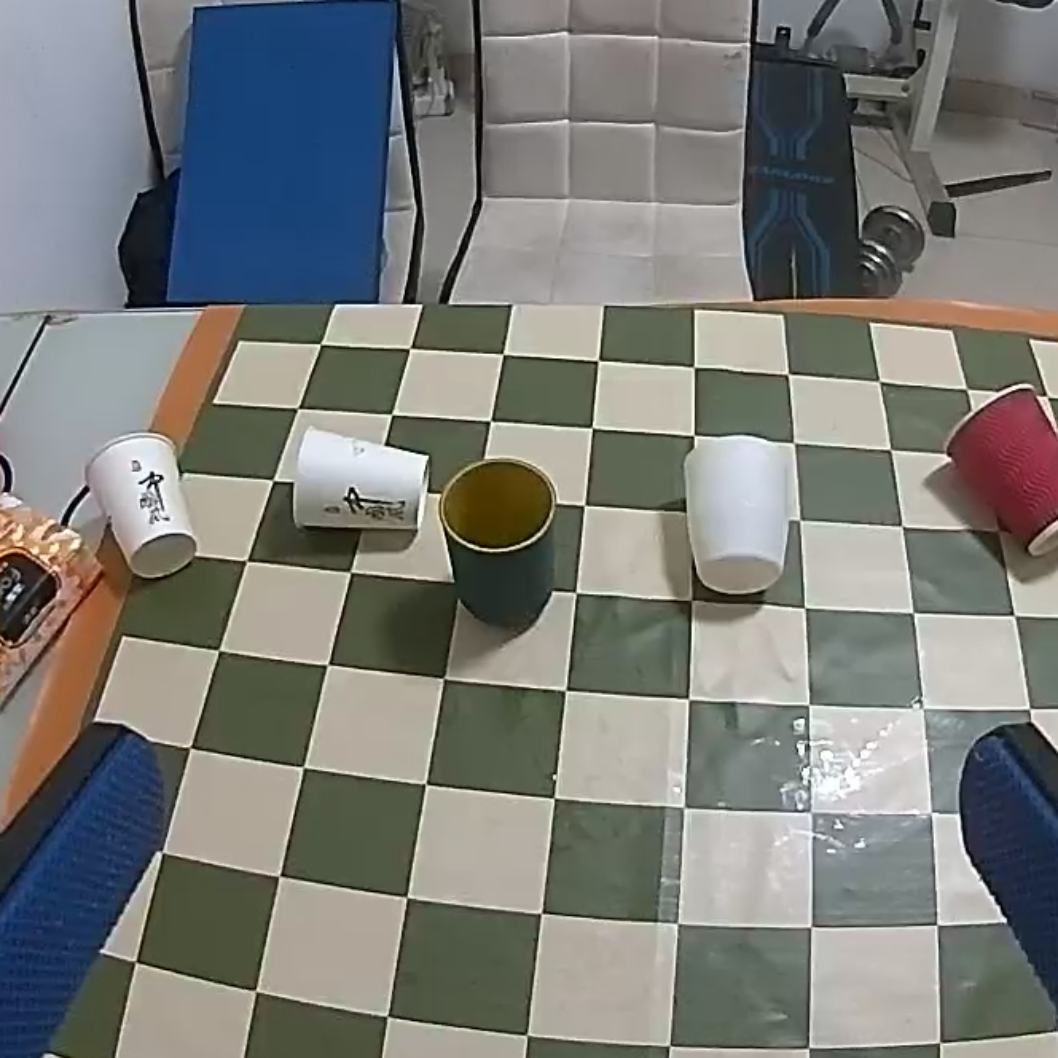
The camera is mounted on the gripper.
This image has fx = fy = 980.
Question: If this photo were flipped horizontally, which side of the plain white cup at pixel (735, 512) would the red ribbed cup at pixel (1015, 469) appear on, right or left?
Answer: Left

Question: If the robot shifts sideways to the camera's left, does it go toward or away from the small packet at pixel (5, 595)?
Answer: Toward

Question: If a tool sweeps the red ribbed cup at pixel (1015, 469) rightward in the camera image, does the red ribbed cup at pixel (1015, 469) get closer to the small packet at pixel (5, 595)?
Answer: No

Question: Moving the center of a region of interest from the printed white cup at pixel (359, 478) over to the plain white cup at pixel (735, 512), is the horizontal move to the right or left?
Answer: Right

